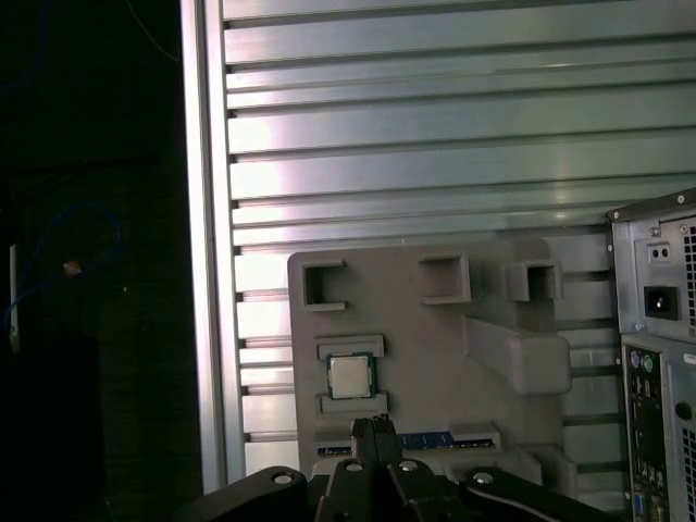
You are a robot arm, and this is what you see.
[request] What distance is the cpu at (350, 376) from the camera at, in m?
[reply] 0.344 m.
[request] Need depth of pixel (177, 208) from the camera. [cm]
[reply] 124.1 cm.
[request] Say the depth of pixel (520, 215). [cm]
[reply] 36.5 cm.
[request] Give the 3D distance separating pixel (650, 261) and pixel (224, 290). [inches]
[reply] 13.5 in.
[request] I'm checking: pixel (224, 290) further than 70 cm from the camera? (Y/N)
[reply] N.
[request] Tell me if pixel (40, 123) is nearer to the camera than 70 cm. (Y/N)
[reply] N.
